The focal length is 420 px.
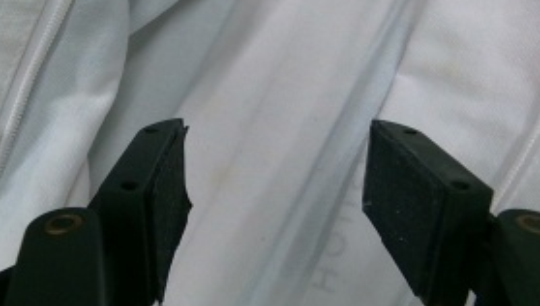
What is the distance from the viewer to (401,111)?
159 mm

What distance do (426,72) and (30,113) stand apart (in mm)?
148

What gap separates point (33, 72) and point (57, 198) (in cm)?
4.7

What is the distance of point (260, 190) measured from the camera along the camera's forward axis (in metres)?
0.179

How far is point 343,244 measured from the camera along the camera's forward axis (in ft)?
0.462

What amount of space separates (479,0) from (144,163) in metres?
0.130

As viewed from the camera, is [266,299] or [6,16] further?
[266,299]

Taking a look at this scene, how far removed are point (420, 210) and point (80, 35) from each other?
130 mm

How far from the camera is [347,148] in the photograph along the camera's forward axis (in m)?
0.164

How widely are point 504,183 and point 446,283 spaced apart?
2.90 inches

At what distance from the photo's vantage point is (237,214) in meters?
0.179

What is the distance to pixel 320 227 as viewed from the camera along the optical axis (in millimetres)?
162

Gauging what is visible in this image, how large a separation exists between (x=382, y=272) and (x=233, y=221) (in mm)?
67

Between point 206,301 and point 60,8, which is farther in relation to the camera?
point 206,301

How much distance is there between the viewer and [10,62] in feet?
0.465

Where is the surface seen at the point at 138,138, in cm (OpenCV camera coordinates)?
(-3.2, -0.3, 10.0)

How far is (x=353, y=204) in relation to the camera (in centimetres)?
14.6

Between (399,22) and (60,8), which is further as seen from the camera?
(399,22)

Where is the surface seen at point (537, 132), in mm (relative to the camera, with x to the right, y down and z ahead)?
(87, -7, 140)

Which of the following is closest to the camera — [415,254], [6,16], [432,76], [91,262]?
[91,262]

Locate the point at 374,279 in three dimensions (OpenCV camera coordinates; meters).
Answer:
(0.034, 0.041, 0.138)

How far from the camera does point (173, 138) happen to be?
10.1 cm

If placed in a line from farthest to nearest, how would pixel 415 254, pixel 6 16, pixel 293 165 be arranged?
1. pixel 293 165
2. pixel 6 16
3. pixel 415 254
